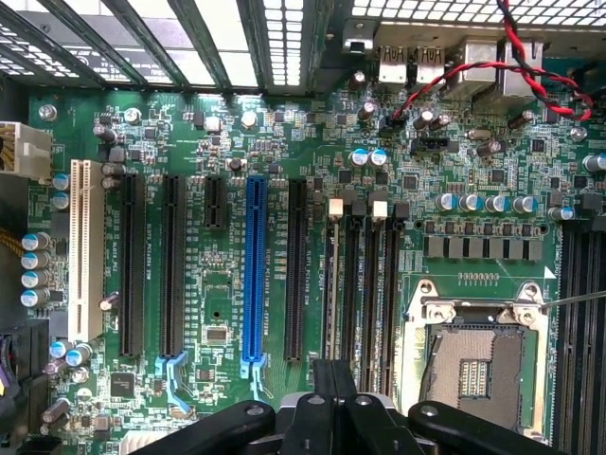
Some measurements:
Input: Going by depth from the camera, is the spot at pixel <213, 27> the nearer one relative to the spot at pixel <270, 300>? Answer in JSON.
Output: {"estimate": true}
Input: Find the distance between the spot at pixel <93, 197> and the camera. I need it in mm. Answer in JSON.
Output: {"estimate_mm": 175}
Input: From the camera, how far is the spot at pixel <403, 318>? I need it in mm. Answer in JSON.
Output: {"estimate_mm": 193}
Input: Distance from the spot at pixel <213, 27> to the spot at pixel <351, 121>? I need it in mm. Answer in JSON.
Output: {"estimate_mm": 86}
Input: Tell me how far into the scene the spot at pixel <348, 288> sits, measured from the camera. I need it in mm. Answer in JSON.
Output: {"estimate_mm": 191}
